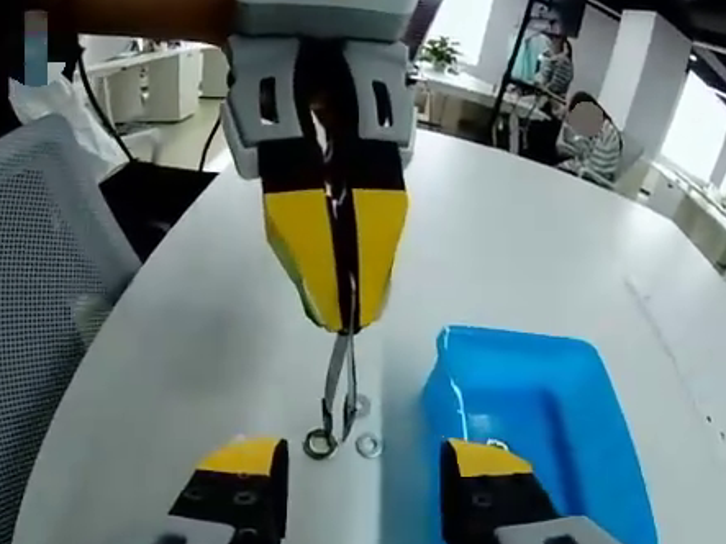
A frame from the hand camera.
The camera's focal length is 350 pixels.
> In this image, is the point at column 220, row 158 over 92 cm away from the camera? (yes/no)
yes
> In this image, is the point at column 613, row 287 over 20 cm away from the camera? (yes/no)
yes
> In this image, is the point at column 582, row 321 over 65 cm away from the camera? (yes/no)
no
> In this image, is the point at column 623, row 423 over 10 cm away from the camera? (yes/no)
yes
